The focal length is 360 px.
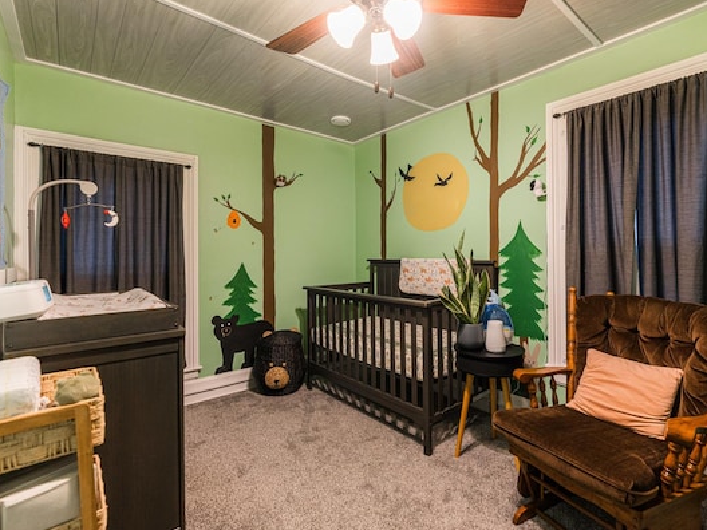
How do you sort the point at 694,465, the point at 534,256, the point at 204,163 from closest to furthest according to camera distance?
the point at 694,465, the point at 534,256, the point at 204,163

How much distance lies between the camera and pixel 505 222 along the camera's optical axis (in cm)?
258

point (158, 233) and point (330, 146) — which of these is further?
point (330, 146)

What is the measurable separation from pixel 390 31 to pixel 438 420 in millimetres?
2077

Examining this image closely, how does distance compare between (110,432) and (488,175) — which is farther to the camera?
(488,175)

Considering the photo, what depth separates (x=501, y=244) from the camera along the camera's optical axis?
2.61m

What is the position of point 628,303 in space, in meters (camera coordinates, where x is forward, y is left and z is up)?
(1.71, -1.40, -0.19)

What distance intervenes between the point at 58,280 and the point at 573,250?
127 inches

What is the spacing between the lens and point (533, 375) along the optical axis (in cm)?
172

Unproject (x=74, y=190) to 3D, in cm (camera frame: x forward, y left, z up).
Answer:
(248, 181, 49)

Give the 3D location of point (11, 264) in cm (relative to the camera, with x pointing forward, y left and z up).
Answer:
(218, 192, 1)

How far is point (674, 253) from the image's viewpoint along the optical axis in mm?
1727

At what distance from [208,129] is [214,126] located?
65 millimetres

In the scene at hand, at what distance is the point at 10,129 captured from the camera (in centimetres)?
210

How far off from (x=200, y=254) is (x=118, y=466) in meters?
1.88

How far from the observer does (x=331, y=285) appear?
3531 mm

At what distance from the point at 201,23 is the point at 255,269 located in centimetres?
194

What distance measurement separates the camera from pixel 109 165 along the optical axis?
2618 millimetres

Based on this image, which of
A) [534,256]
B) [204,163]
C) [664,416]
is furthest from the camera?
[204,163]

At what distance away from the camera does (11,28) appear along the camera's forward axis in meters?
2.00

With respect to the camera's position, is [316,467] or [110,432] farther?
[316,467]

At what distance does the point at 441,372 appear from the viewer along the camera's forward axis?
2180 mm

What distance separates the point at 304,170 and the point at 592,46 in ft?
8.25
